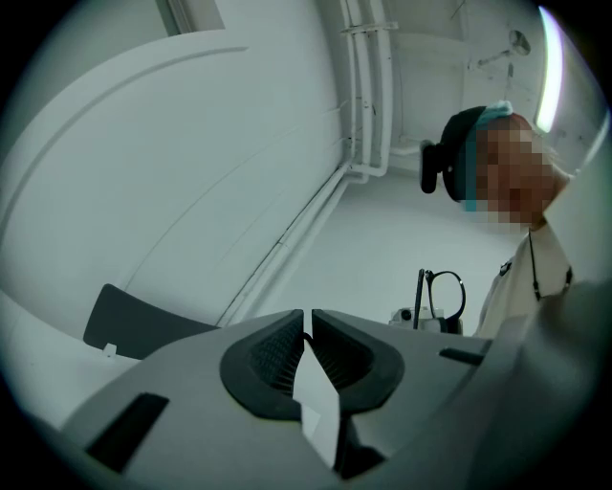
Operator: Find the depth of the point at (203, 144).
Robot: Approximately 15.4 inches.
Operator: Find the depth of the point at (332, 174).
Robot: Approximately 54.7 inches.
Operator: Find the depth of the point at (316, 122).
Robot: Approximately 35.0 inches.
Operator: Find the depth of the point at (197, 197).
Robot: Approximately 17.5 inches.
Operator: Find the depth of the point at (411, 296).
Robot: Approximately 34.0 inches.
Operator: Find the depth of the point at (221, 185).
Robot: Approximately 20.1 inches.
